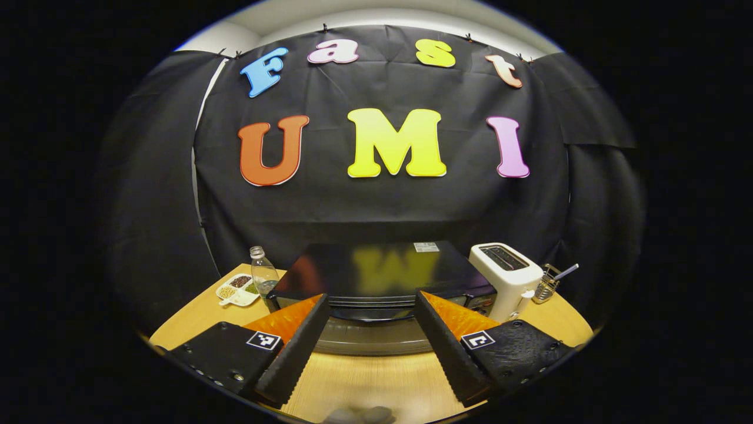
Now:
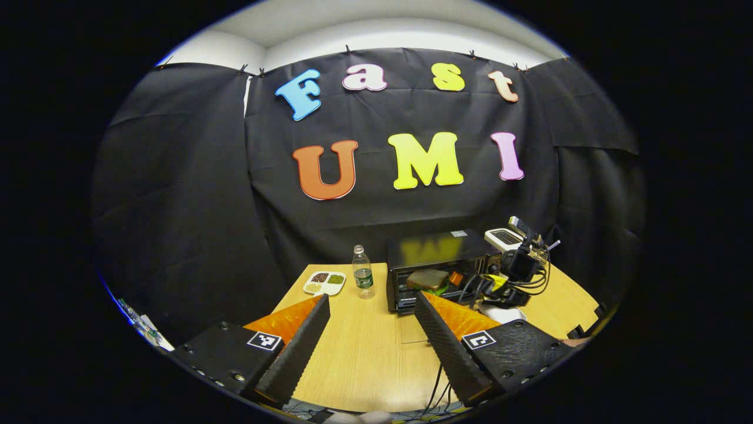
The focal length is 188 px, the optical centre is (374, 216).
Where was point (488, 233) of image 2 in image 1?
[476, 248]
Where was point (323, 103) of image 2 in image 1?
[282, 78]
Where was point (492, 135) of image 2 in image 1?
[488, 119]
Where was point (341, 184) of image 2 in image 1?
[283, 166]
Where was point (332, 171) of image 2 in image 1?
[275, 151]
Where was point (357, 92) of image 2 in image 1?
[321, 65]
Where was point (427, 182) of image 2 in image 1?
[394, 171]
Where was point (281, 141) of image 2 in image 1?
[232, 119]
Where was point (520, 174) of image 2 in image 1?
[524, 171]
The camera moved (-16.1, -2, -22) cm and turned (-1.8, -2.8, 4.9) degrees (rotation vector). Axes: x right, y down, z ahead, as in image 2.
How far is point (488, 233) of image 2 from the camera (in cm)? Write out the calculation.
Same point in image 1: (476, 248)
Lens distortion: too large to triangulate
Estimated depth ≈ 60.3 cm
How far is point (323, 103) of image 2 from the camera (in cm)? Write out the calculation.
Same point in image 1: (282, 78)
Lens distortion: too large to triangulate
Estimated depth ≈ 71.1 cm
